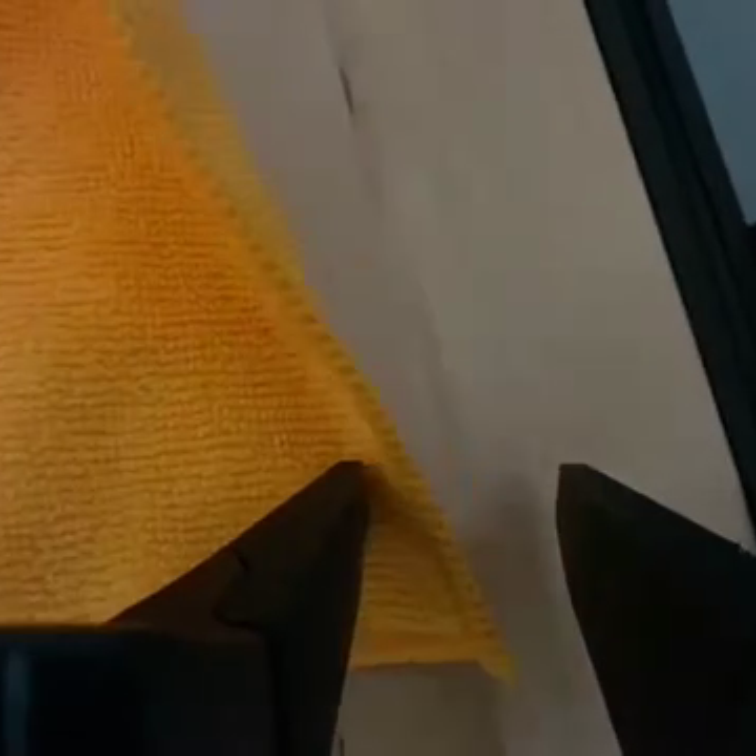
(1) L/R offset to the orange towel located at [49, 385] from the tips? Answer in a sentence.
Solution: The horizontal offset in the image from the tool tip to the orange towel is 65 mm to the left.
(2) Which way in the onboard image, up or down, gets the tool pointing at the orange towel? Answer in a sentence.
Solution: In image space, the end effector points at the orange towel after moving up.
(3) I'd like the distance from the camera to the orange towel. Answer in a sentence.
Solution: The distance from the camera to the orange towel comes out to 102 mm.
